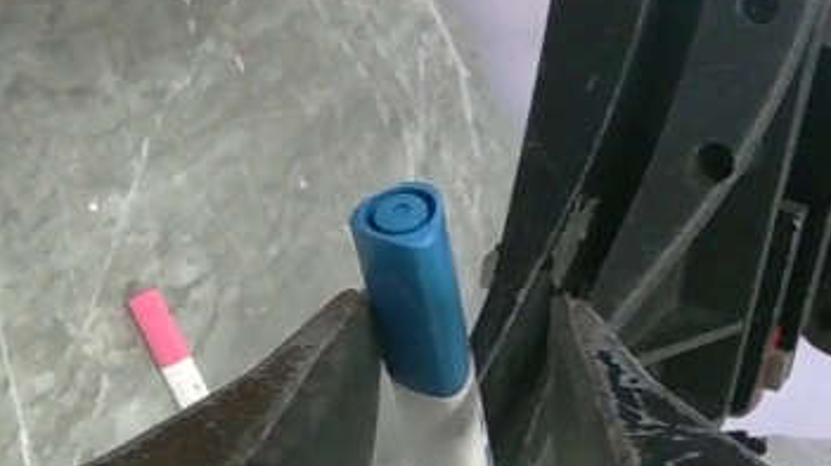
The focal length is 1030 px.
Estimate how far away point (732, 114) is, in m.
0.196
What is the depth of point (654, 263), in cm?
18.9
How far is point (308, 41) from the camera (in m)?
0.558
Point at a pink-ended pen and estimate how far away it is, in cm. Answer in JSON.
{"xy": [157, 325], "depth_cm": 39.7}
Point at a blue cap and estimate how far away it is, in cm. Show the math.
Location: (401, 218)
Edges: (371, 302), (459, 283)
Span in the image = sqrt((459 - 371)**2 + (302 - 283)**2) = 90 px
Physical span ~ 1.2 cm
Distance from the camera = focal length * physical span / span in the image = 1030 * 1.2 / 90 = 13.7 cm
